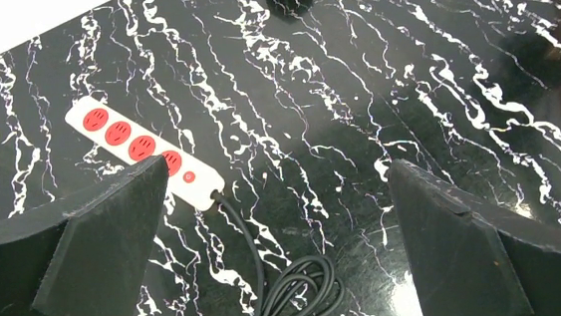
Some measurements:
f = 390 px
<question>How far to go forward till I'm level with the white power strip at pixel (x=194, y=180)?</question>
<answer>156 mm.</answer>
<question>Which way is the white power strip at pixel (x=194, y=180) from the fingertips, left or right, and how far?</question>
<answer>Left 102 mm.</answer>
